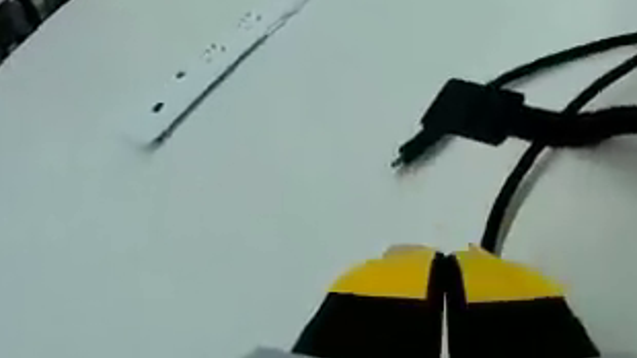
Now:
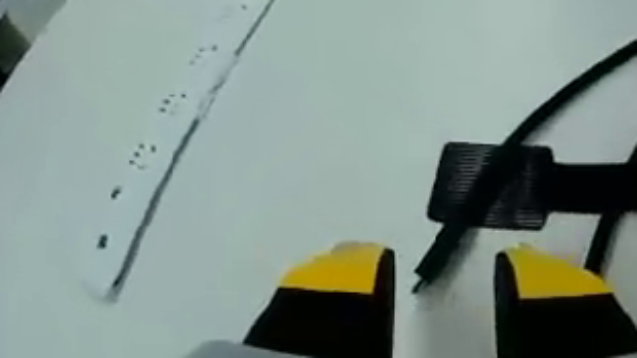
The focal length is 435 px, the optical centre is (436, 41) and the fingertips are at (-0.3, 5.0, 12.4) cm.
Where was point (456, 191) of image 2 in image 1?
[446, 109]
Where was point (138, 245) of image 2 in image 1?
[189, 114]
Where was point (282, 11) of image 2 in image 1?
out of view
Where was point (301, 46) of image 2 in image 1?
out of view
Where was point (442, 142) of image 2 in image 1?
[448, 78]
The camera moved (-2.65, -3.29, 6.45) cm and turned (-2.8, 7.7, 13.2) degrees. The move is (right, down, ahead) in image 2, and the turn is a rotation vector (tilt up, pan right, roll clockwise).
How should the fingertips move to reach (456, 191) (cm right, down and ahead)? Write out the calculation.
Same point in image 1: (446, 109)
Lens distortion: small
Without the rotation = (446, 109) rotated by (2.8, -7.7, -13.2) degrees = (401, 90)
Parallax in y = 90 − 191 = -101 px
Pixels from centre = 90 − 41 = 49 px
Depth = (focal length × move down − pixels from centre × move ahead) / parallax = (435 × (-3.29) − 49 × 6.45) / (-101) = (-1431.15 − 316.05) / (-101) = -1747.2 / (-101) = 17.3 cm
Right of the camera ≈ 0.8 cm
Down from the camera ≈ 6.2 cm
Offset = (right, down, depth) − fingertips = (0.8, 6.2, 17.3) − (-0.3, 5.0, 12.4) = (1.1, 1.2, 4.9) cm
Between the fingers? no
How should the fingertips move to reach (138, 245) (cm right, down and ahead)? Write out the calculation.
Same point in image 1: (189, 114)
Lens distortion: too large to triangulate
Depth by eye ≈ 18.0 cm
Right of the camera ≈ -16.7 cm
Down from the camera ≈ 11.4 cm
Offset = (right, down, depth) − fingertips = (-16.7, 11.4, 18.0) − (-0.3, 5.0, 12.4) = (-16.4, 6.4, 5.6) cm
Between the fingers? no
